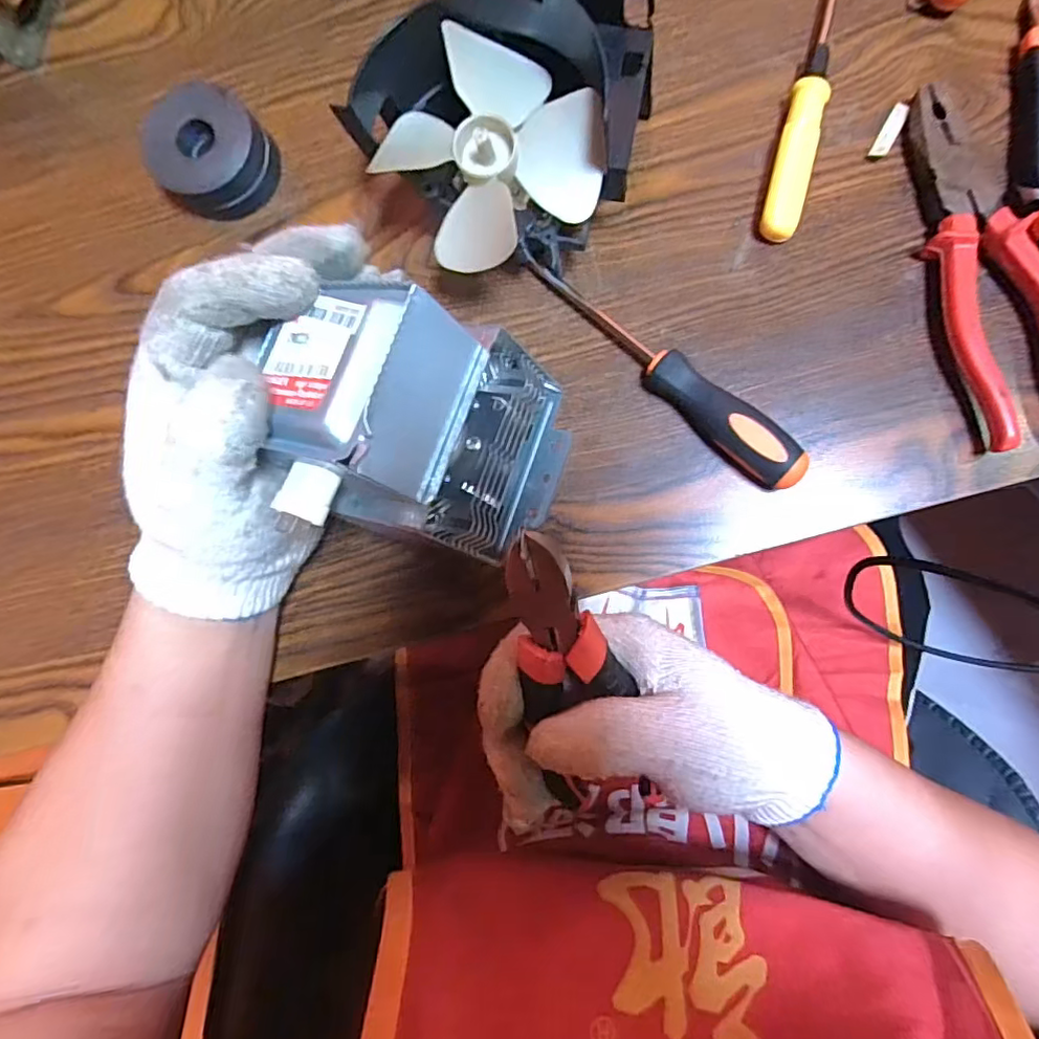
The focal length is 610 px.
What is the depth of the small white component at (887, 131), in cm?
33.3
